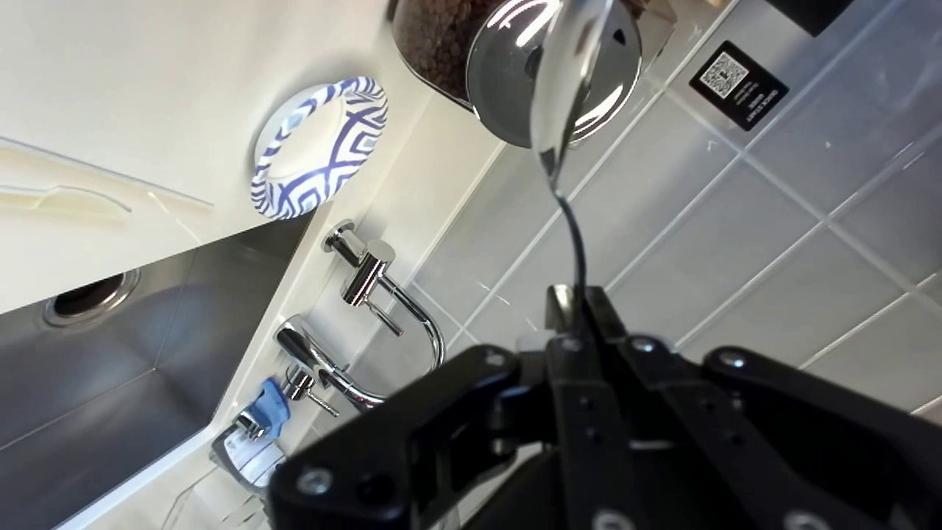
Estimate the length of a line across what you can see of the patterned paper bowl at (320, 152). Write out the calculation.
Real size ≈ 14.3 cm
Edge pixels: (253, 204), (376, 81)
Size in pixels = √((376 − 253)² + (204 − 81)²) = 174 px
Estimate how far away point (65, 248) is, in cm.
36.2
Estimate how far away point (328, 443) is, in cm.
9.2
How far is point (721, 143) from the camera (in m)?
0.547
